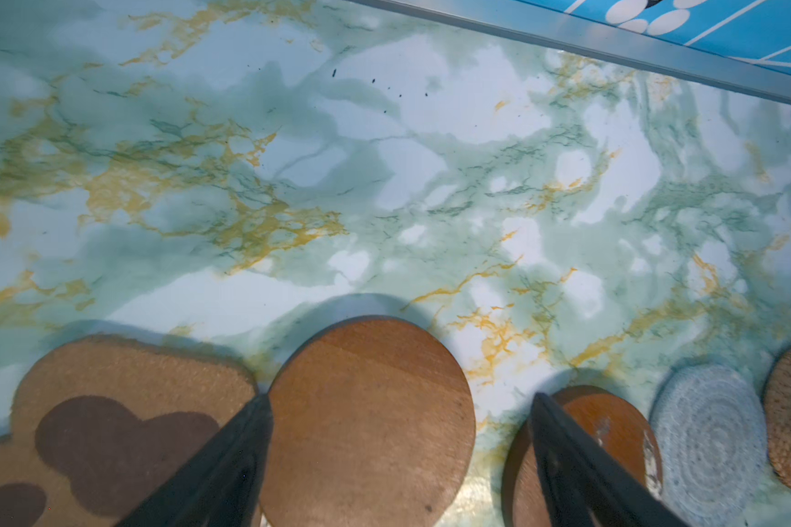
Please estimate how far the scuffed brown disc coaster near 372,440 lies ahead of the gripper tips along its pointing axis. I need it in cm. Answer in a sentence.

The approach depth from the fingertips to the scuffed brown disc coaster near 372,440 is about 3 cm.

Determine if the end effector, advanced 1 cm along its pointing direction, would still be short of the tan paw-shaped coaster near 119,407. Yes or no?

yes

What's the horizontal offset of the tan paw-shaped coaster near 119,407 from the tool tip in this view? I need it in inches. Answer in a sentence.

Measured sideways from the fingers, the position of the tan paw-shaped coaster near 119,407 is 5 in left.

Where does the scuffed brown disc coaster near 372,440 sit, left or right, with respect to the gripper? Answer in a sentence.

From the hand's current position, the scuffed brown disc coaster near 372,440 is to the left.

